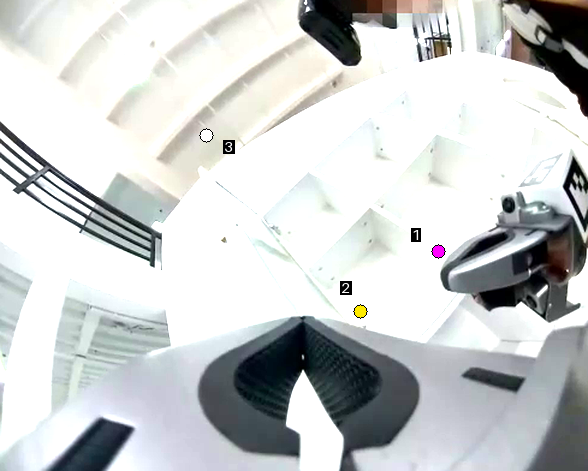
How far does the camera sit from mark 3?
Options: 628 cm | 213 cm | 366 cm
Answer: 366 cm
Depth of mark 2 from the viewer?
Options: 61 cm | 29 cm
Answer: 61 cm
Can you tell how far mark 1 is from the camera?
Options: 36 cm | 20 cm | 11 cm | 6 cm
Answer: 36 cm
